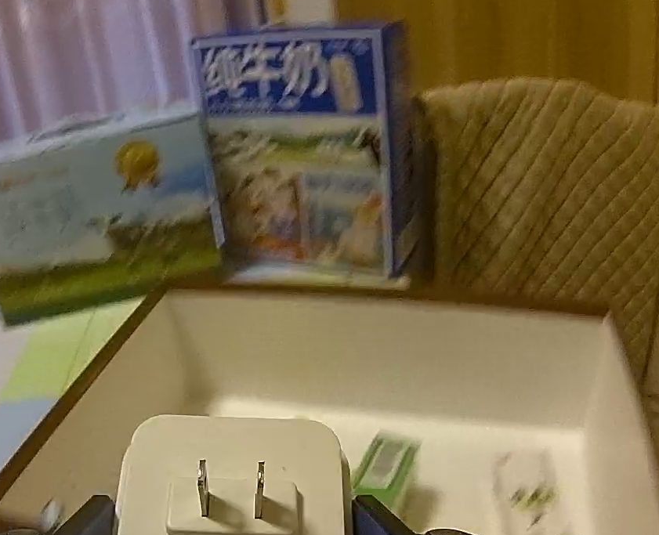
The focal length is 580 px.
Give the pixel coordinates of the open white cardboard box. (392, 342)
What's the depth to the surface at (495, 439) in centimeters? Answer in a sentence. The camera is 43.0 cm from the surface at (495, 439).
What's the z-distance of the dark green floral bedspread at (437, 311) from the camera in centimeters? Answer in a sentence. No dark green floral bedspread in view, so I can't say.
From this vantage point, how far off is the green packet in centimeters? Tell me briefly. Looks like 34.2 cm.
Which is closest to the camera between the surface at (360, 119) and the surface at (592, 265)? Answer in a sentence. The surface at (360, 119) is nearer the lens.
